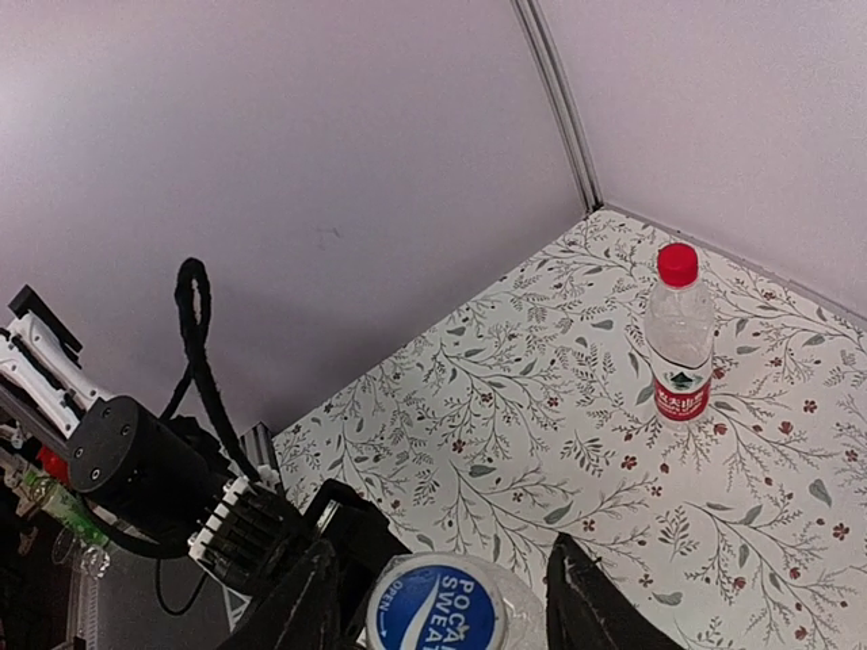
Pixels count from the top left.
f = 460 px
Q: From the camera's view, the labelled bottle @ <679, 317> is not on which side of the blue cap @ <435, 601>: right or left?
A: Left.
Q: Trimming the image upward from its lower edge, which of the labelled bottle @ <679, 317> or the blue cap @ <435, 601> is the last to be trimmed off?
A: The labelled bottle.
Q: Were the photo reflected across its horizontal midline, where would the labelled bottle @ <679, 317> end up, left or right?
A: Right.
